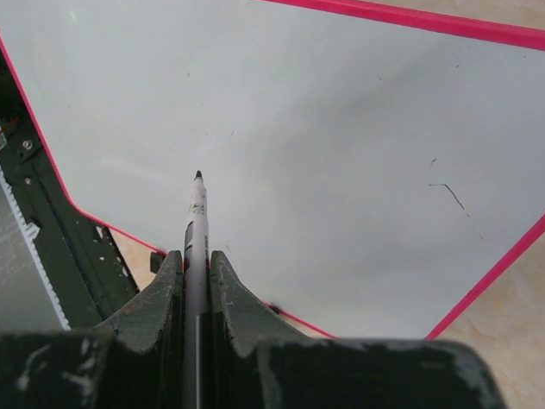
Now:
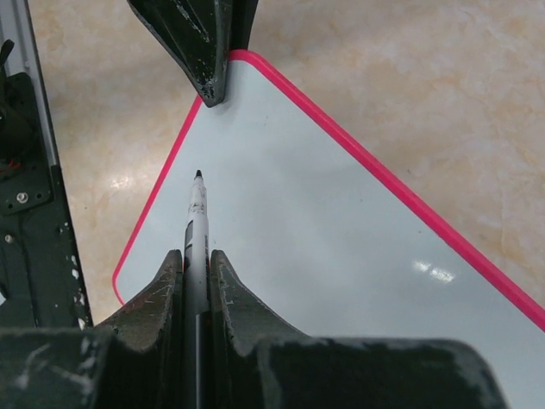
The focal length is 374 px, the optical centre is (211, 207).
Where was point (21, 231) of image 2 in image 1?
[36, 172]
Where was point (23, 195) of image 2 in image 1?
[27, 142]
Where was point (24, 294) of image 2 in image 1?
[52, 220]
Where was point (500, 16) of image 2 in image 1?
out of view
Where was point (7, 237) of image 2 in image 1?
[26, 180]
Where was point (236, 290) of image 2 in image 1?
on the gripper
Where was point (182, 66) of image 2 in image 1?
moved
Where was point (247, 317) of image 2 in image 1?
on the gripper
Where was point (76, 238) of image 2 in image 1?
hidden
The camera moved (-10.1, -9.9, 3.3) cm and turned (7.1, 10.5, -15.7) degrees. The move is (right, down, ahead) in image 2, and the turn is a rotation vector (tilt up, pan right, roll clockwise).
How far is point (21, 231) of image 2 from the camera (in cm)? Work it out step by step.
In image 1: (36, 172)
Lens distortion: small
With the camera's turn undone = (36, 172) rotated by (-7.1, -10.5, 15.7) degrees = (-41, 156)
Disparity in y = 156 - 231 = -75 px
Pixels from centre = 156 - 207 = -51 px
Depth = (focal length * move down - pixels from centre * move ahead) / disparity = (374 * (-9.9) - (-51) * 3.3) / (-75) = (-3702.6 - (-168.3)) / (-75) = -3534.3 / (-75) = 47.1 cm
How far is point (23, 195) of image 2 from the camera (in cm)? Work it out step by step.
In image 1: (27, 142)
Lens distortion: small
With the camera's turn undone = (27, 142) rotated by (-7.1, -10.5, 15.7) degrees = (-40, 123)
Disparity in y = 123 - 195 = -72 px
Pixels from centre = 123 - 207 = -84 px
Depth = (focal length * move down - pixels from centre * move ahead) / disparity = (374 * (-9.9) - (-84) * 3.3) / (-72) = (-3702.6 - (-277.2)) / (-72) = -3425.4 / (-72) = 47.6 cm
